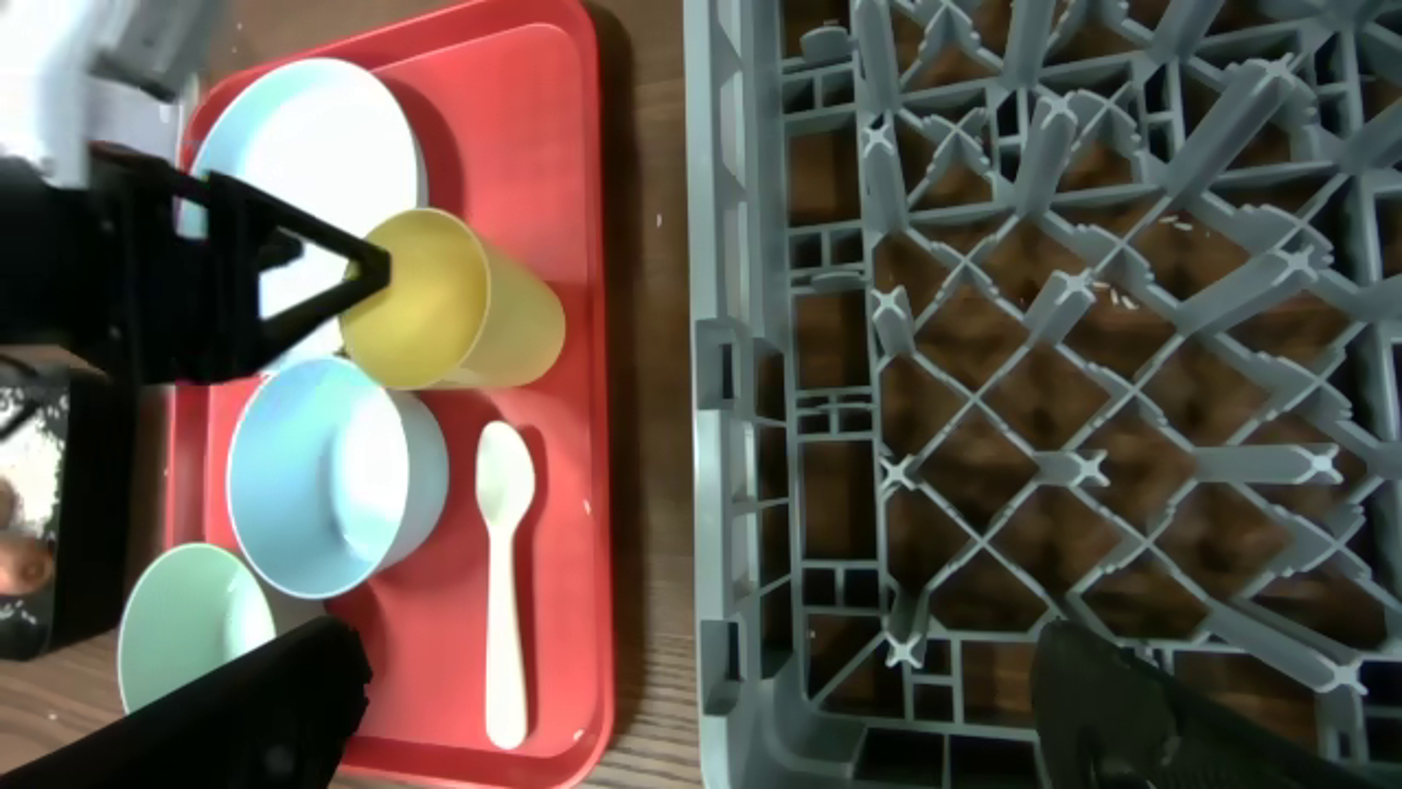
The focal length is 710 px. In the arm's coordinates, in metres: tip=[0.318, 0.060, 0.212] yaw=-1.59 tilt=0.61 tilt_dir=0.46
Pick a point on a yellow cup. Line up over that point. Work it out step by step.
Yellow cup: at (421, 325)
Going straight down, the gripper lands at: (855, 529)
Offset right in the image: about -0.188 m
Offset up in the image: about 0.089 m
Image right, in the arm's axes = (cos(yaw), sin(yaw)) = (cos(-1.59), sin(-1.59)) = (-0.019, -1.000)
Image up, in the arm's axes = (-sin(yaw), cos(yaw)) = (1.000, -0.019)
Move = offset right * image right + offset up * image up = -0.188 * (-0.019, -1.000) + 0.089 * (1.000, -0.019) = (0.093, 0.186) m
Goal = tip + move = (0.318, 0.060) + (0.093, 0.186) = (0.411, 0.246) m
Distance to move = sqrt(0.093^2 + 0.186^2) = 0.208 m
Lined up before moving (within 0.02 m)? 0.208 >= 0.02, so no
